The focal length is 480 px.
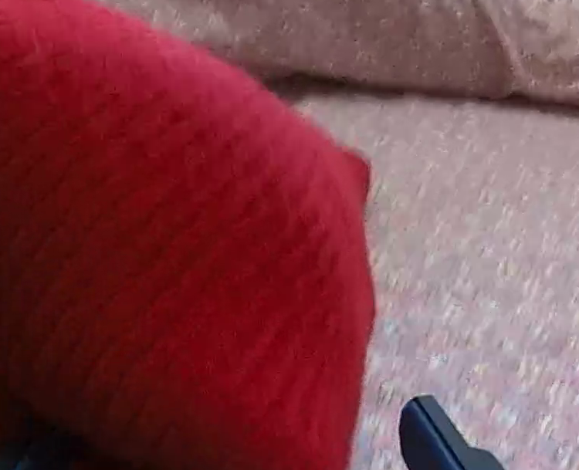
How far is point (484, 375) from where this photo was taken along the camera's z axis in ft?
0.569

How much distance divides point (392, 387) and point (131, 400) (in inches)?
4.70

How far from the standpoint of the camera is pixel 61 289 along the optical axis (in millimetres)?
74

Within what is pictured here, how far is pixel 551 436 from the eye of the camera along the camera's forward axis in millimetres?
147

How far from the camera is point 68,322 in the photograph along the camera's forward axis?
0.074 metres

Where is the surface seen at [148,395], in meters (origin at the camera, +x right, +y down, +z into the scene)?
(-0.024, 0.027, 0.075)

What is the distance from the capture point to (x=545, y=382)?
0.169m

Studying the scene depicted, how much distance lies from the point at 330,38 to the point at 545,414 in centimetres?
33.0

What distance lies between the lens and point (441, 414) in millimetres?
101

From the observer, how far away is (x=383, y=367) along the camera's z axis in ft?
0.582

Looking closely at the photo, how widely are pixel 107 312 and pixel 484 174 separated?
0.967ft

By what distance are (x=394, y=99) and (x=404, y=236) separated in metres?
0.208

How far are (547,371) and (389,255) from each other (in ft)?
0.322

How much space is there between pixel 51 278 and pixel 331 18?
36.2 cm

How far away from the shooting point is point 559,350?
0.184 m

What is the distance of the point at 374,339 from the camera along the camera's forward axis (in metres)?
0.190

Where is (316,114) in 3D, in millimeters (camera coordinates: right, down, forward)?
(23, -99, 380)

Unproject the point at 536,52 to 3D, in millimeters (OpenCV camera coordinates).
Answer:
(245, -181, 393)
